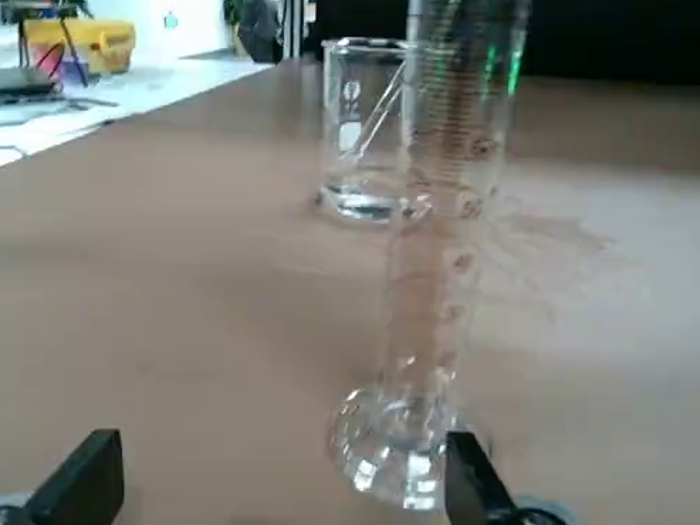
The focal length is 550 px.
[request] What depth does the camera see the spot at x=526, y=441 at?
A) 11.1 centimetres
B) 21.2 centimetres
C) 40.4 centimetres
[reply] B)
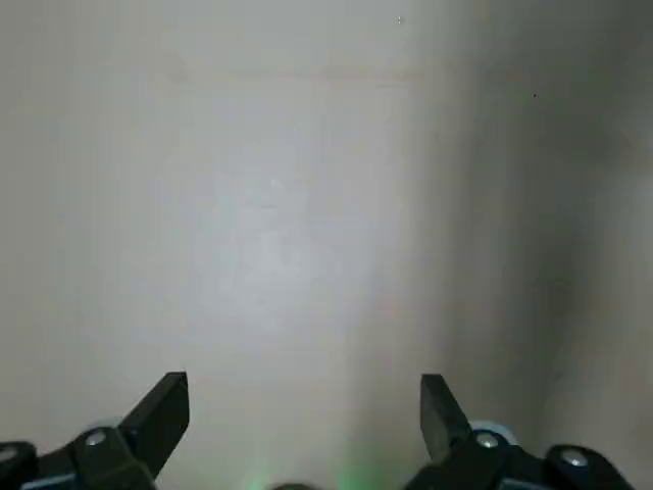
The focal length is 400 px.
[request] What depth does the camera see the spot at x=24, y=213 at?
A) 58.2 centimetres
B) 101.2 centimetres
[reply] A)
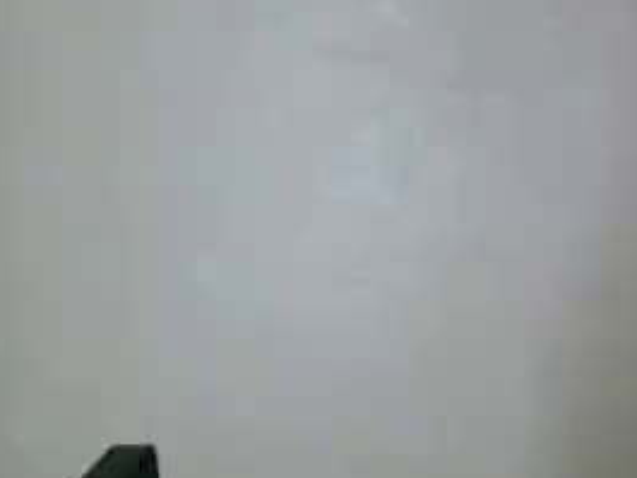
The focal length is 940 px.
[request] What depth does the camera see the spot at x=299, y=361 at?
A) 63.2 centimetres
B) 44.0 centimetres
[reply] A)
